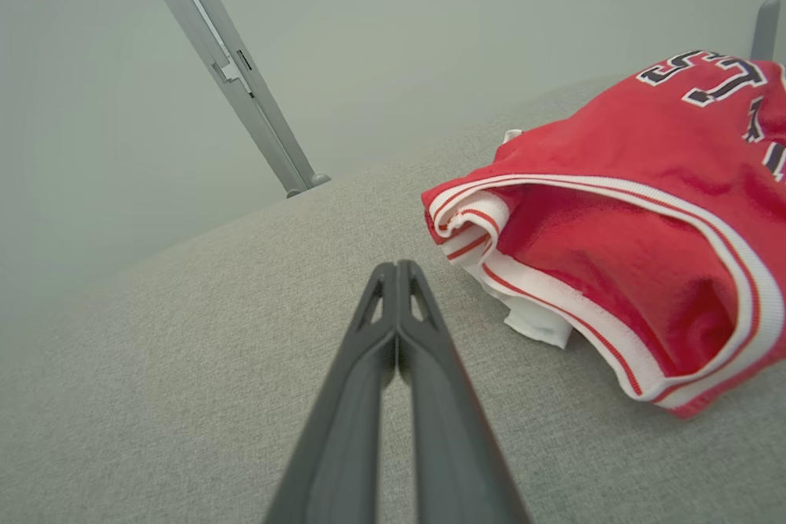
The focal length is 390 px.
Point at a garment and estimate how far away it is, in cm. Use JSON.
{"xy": [664, 219], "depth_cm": 15.5}
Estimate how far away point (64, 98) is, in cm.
63.9
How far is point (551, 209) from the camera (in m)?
0.194
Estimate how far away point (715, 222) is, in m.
0.149
